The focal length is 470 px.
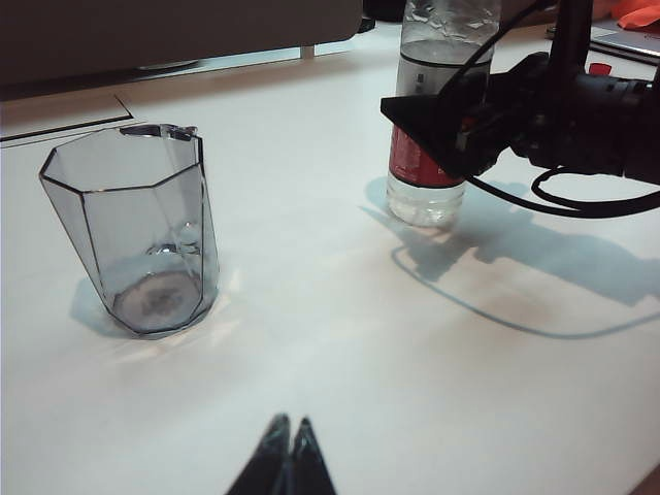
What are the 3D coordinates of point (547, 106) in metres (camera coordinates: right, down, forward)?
(0.128, -0.088, 0.290)

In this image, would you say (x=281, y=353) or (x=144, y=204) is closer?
(x=144, y=204)

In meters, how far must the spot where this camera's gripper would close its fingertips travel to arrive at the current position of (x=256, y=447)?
0.147

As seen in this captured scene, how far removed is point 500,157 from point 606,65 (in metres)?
0.422

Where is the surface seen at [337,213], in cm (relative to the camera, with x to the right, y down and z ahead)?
(-0.1, -3.0, 39.7)

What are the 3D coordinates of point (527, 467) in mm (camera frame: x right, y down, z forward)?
(89, 104, 223)

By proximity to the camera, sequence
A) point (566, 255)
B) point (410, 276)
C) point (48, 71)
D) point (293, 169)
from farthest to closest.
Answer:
point (48, 71) > point (293, 169) > point (566, 255) > point (410, 276)

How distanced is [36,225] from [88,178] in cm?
14.5

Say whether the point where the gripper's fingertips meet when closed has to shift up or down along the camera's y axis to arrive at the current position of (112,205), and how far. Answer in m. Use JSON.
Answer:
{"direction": "up", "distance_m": 0.058}

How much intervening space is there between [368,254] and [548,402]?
0.513 feet

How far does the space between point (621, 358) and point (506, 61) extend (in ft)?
2.134

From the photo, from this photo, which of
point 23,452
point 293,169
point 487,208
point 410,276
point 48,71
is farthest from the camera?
point 48,71

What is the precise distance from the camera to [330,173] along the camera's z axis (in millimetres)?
456

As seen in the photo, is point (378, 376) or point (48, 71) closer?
point (378, 376)

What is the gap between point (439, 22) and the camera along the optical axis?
11.48 inches

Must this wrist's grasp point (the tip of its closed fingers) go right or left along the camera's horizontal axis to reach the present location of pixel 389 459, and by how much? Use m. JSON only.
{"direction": "right", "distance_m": 0.033}

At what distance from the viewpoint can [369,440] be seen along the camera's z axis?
0.759ft

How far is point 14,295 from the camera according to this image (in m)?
0.308

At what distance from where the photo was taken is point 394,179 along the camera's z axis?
0.377 m

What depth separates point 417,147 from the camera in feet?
1.135

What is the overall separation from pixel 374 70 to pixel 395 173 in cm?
42.3

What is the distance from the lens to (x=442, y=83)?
31.2cm

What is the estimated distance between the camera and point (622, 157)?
0.279 m

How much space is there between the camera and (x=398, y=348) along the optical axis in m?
0.280

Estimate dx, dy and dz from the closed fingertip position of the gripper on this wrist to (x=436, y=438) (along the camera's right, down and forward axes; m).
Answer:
(0.058, 0.057, 0.138)

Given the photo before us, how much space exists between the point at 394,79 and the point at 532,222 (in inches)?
15.26

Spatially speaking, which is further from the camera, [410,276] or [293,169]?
[293,169]
